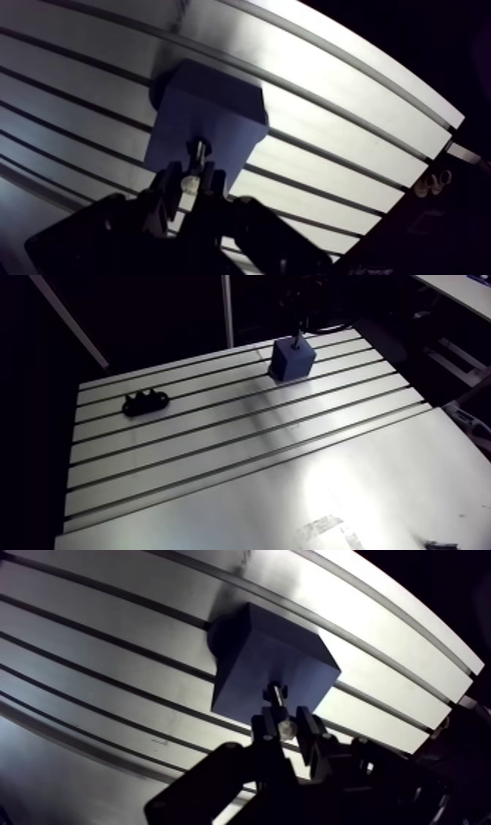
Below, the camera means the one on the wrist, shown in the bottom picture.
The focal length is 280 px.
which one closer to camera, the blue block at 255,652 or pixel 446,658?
blue block at 255,652
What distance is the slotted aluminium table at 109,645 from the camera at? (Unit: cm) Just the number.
26.4
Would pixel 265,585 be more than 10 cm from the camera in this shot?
yes
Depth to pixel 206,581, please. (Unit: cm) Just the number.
22.9
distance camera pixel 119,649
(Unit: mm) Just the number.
266
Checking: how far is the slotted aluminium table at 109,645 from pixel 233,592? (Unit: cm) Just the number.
13.6
